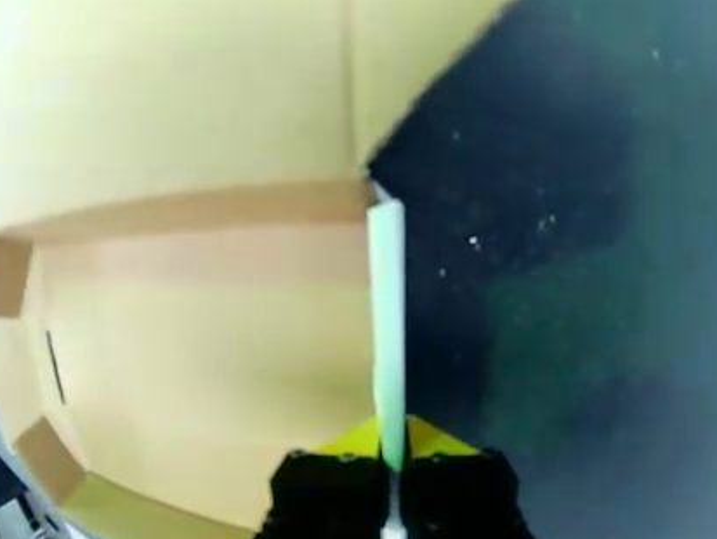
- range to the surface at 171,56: 0.120 meters
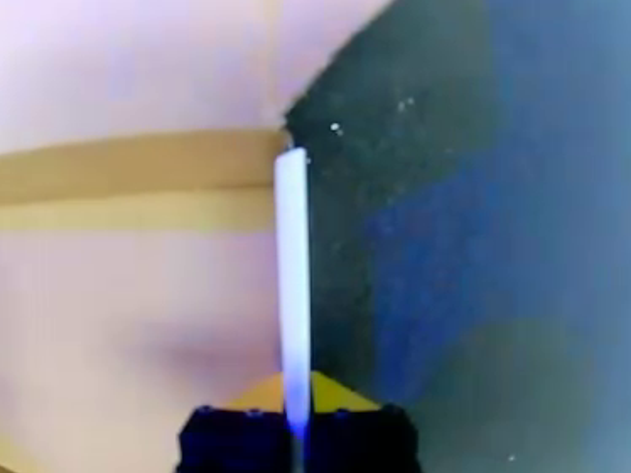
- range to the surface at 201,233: 0.101 meters
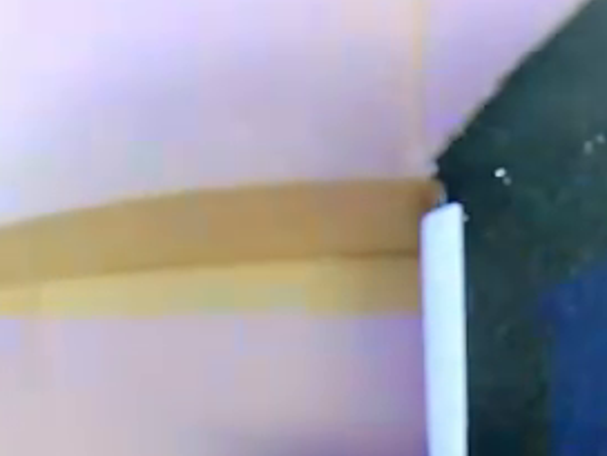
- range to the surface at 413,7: 0.107 meters
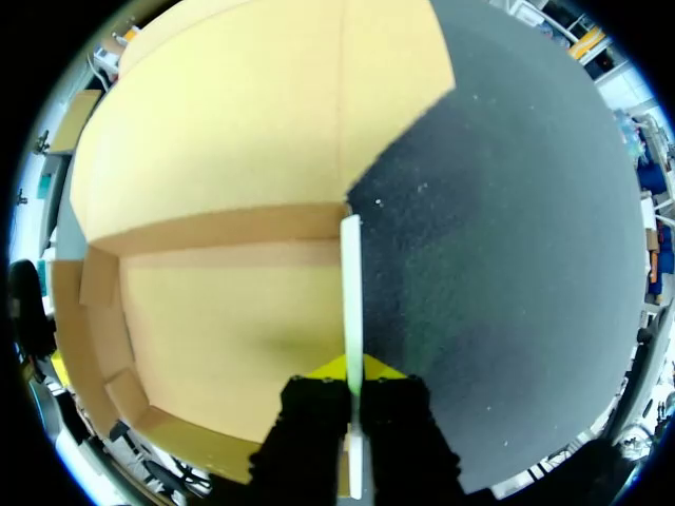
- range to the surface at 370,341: 0.105 meters
